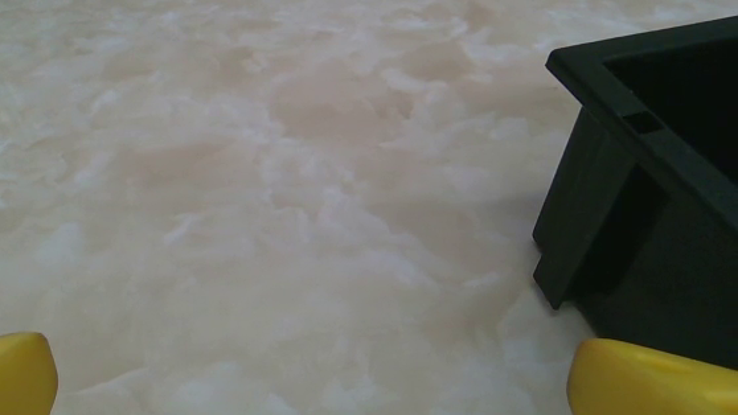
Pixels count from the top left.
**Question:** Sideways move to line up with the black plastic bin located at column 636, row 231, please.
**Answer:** Right 8.6 centimeters.

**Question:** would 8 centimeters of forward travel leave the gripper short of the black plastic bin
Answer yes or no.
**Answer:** No.

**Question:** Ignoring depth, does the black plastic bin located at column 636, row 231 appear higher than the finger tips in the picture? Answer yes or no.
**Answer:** Yes.

